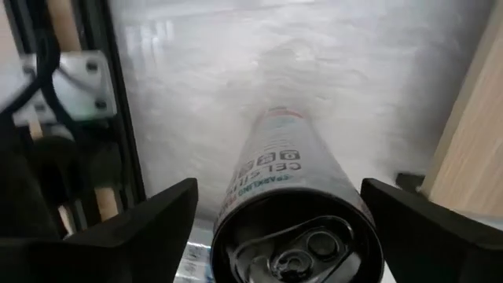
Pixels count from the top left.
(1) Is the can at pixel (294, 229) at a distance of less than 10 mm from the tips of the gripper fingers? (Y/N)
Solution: N
